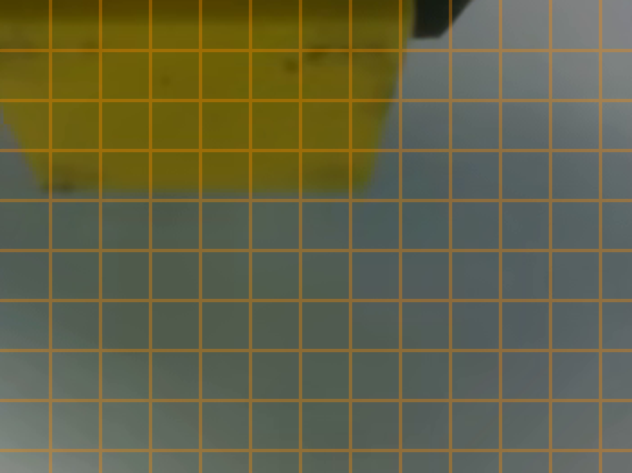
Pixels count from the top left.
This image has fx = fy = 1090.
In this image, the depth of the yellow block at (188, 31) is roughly 10 centimetres.
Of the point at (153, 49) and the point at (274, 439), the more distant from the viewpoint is the point at (274, 439).
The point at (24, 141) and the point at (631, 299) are 9 centimetres apart.
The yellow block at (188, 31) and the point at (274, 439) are 7 centimetres apart.
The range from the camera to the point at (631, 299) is 17 centimetres.
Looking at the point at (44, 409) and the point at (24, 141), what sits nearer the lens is the point at (24, 141).
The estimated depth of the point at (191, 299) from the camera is 16 centimetres.
